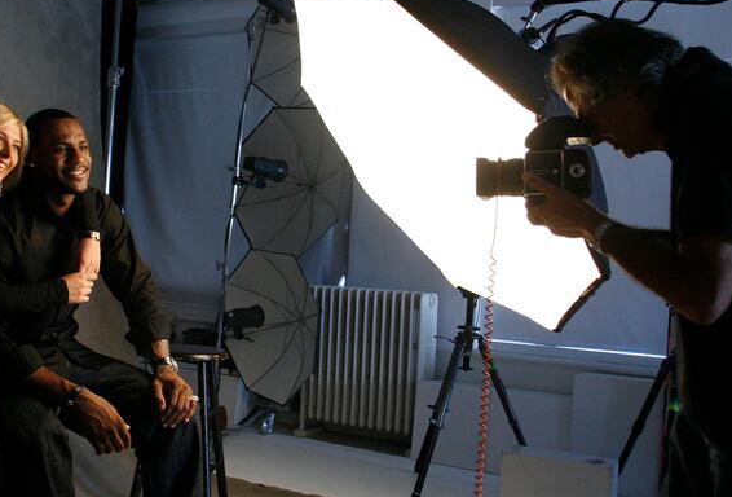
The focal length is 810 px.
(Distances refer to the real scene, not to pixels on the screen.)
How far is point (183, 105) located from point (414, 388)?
7.14ft

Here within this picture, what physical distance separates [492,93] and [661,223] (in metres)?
2.60

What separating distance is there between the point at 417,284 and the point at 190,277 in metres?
1.39

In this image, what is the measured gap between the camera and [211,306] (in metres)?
4.55

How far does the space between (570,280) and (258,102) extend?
3.30m

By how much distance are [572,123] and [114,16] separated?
155 inches

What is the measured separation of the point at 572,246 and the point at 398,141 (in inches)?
13.4

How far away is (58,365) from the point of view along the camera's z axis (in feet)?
6.64

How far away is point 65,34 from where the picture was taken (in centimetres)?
321

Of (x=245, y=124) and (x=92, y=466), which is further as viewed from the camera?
(x=245, y=124)

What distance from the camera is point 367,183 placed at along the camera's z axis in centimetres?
148

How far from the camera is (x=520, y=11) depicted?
3899 millimetres

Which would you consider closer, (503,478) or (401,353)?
(503,478)

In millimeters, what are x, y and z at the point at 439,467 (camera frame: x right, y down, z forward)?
(325, 981, 3674)

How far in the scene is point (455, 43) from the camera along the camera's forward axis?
1046mm

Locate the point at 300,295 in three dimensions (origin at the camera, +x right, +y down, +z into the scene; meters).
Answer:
(-0.31, 0.22, 3.80)

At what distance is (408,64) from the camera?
1302 millimetres

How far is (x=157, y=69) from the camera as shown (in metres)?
4.83

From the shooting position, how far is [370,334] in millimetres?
3988

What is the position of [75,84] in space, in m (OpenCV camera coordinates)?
(-1.19, -0.67, 3.23)

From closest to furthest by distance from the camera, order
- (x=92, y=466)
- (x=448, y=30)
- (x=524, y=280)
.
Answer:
(x=448, y=30), (x=524, y=280), (x=92, y=466)

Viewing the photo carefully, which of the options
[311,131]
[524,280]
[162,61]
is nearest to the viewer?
[524,280]

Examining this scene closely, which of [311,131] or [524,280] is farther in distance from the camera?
[311,131]
